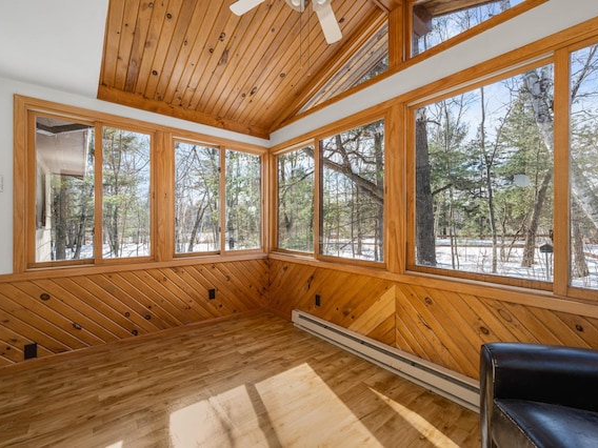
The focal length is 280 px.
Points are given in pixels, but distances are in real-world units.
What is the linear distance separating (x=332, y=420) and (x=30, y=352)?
272 centimetres

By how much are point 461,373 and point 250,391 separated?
1567 millimetres

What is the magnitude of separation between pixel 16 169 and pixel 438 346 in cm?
386

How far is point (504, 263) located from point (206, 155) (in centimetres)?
337

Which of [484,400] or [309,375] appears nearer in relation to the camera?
[484,400]

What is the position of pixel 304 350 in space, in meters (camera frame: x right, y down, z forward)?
(0.06, 1.28, 2.82)

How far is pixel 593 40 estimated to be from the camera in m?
1.58

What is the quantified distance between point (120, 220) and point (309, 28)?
279cm

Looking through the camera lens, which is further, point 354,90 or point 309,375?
point 354,90

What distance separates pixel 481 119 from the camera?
2.05 m

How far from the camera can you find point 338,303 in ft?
10.00

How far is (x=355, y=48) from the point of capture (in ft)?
9.81

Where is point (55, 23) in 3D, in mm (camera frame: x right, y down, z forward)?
(-1580, -1301, 1813)

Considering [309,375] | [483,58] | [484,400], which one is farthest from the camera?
[309,375]

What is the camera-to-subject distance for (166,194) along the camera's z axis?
3295mm

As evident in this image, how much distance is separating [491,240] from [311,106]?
2571 millimetres

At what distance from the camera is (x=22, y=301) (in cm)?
249

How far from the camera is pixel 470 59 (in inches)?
80.9

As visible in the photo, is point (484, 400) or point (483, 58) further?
point (483, 58)

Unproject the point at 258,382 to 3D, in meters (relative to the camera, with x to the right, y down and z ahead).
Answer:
(-0.33, 1.28, 2.26)

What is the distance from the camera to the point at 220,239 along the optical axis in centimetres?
376

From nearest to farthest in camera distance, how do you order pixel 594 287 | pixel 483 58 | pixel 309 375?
1. pixel 594 287
2. pixel 483 58
3. pixel 309 375

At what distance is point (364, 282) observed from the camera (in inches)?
110
